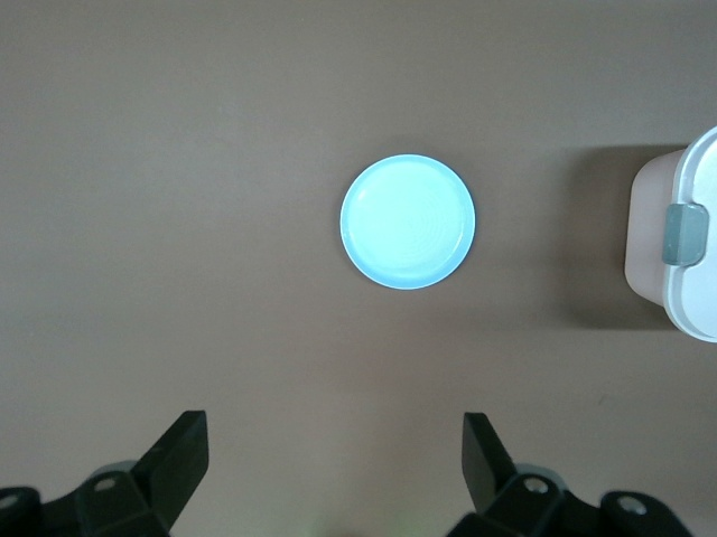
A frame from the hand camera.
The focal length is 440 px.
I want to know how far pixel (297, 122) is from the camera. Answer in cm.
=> 60.6 centimeters.
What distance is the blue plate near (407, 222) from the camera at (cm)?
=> 61.3 centimeters.
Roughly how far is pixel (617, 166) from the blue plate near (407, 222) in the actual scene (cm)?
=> 29.9 centimeters.
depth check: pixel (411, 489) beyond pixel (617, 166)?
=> Yes.
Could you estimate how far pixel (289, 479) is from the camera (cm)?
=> 69.3 centimeters.
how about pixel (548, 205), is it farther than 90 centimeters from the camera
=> No.
